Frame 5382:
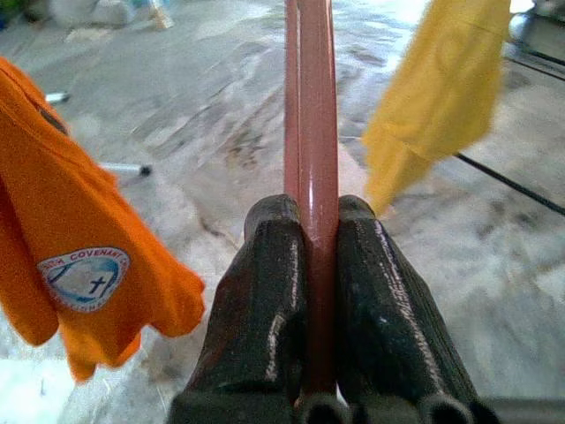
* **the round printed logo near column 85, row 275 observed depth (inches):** 13.5
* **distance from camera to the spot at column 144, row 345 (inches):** 30.3
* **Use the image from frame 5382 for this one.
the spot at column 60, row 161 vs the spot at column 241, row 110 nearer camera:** spot at column 60, row 161
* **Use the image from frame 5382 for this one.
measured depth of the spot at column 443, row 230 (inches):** 37.2
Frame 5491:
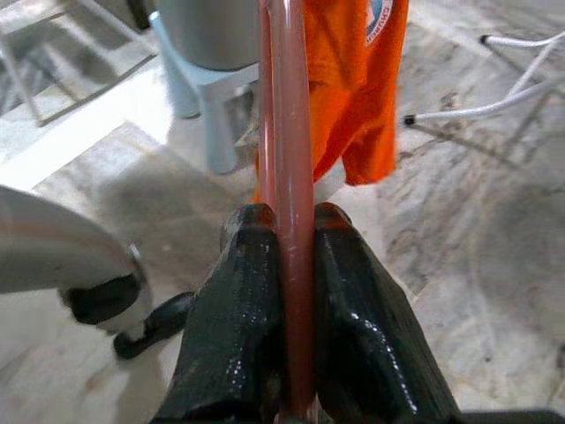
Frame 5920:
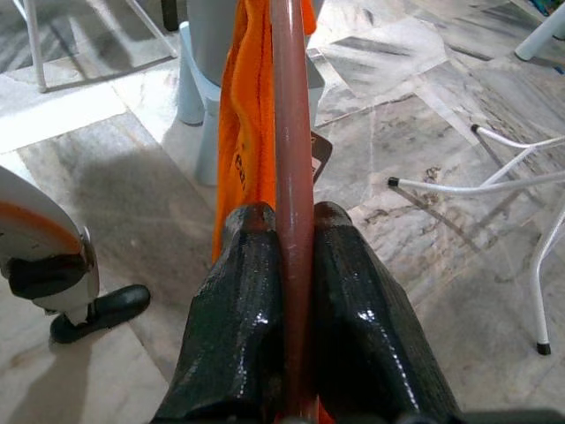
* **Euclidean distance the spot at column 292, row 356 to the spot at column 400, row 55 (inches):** 60.9
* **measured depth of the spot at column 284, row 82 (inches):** 3.2
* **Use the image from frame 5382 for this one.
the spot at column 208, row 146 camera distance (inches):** 44.3
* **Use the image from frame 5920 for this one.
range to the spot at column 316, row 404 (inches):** 2.7
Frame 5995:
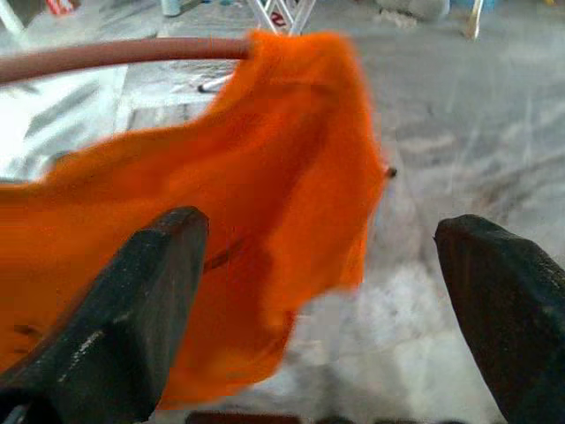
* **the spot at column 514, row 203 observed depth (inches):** 37.5
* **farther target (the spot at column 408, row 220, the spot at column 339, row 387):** spot at column 408, row 220
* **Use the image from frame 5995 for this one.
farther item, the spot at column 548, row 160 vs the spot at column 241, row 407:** spot at column 548, row 160
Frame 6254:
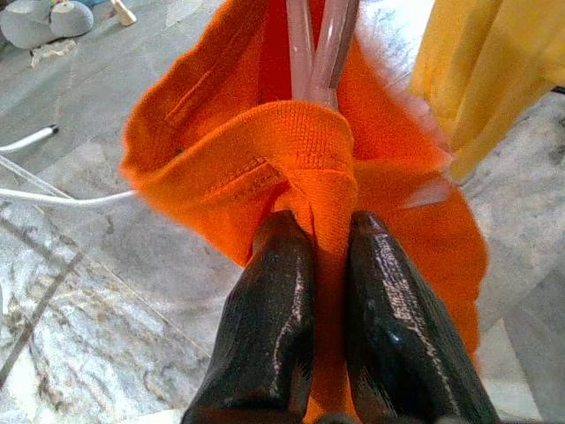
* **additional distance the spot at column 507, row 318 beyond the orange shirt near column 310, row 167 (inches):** 24.2
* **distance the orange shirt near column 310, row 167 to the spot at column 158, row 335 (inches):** 30.7
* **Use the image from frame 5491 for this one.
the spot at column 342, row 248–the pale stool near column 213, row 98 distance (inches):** 28.8
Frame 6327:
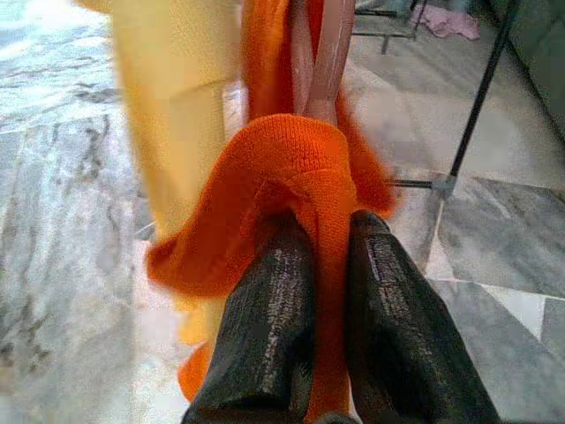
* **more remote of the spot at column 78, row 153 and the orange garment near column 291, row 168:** spot at column 78, row 153
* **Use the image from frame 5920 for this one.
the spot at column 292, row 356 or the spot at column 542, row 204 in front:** spot at column 292, row 356
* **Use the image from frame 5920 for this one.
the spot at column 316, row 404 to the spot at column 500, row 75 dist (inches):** 69.0
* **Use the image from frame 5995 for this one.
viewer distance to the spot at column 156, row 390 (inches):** 2.8
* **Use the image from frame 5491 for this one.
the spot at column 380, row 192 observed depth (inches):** 35.3
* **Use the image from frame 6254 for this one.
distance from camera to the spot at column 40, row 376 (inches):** 29.5
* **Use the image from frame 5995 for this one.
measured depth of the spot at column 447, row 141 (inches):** 42.9
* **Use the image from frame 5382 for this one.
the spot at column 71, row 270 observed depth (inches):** 13.2
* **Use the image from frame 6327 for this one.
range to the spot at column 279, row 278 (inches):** 2.5
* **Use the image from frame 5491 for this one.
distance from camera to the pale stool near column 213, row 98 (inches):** 29.3
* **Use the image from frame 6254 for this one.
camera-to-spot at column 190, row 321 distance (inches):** 29.9
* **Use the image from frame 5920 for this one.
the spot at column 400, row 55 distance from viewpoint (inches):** 55.2
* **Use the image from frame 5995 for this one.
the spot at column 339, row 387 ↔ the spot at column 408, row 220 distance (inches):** 17.5
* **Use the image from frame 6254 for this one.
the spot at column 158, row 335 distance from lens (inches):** 29.6
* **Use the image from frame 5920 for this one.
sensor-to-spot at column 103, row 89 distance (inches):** 40.9
